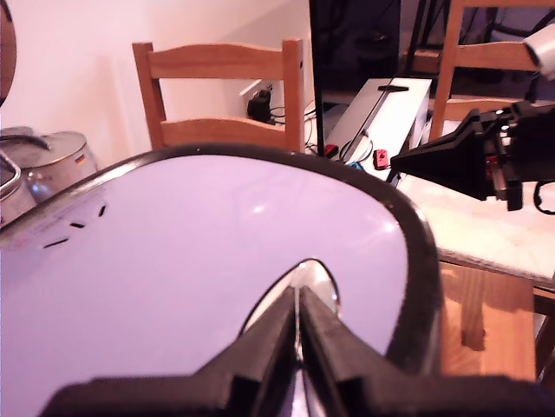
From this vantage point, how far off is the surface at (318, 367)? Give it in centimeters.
9.1 centimeters.
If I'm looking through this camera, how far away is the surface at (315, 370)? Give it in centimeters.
9.7 centimeters.
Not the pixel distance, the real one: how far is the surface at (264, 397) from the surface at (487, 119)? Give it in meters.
0.306 meters.
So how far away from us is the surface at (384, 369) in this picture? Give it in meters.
0.080 meters.
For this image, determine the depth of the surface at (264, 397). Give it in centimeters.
7.6 centimeters.
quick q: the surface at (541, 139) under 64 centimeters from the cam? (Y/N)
Y.
